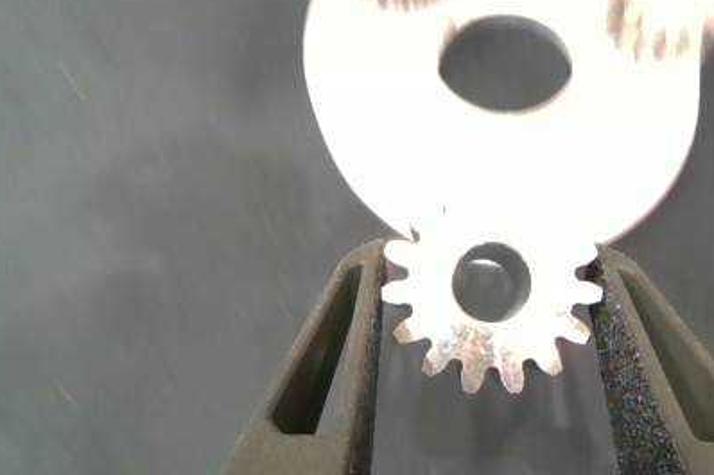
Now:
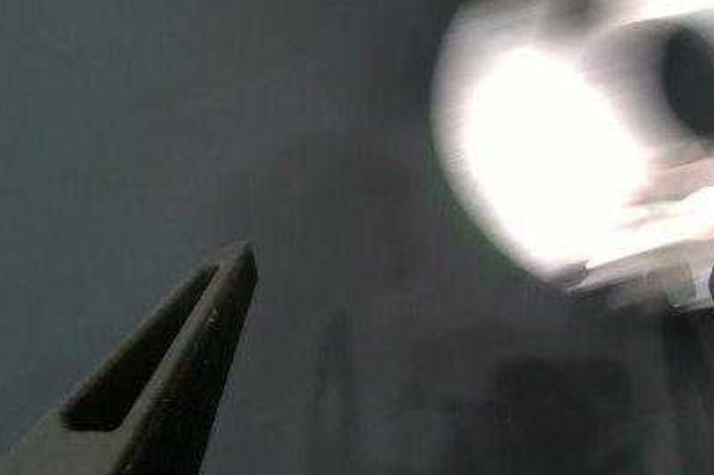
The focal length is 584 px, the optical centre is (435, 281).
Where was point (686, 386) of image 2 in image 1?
hidden
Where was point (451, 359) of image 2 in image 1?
hidden
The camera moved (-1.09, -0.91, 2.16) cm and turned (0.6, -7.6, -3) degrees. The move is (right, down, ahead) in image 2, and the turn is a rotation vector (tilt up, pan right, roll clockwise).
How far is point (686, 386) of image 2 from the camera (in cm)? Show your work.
Match in image 1: hidden, so can't triangulate
Depth ≈ 17.4 cm
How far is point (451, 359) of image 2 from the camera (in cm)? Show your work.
Match in image 1: hidden, so can't triangulate
Depth ≈ 18.1 cm
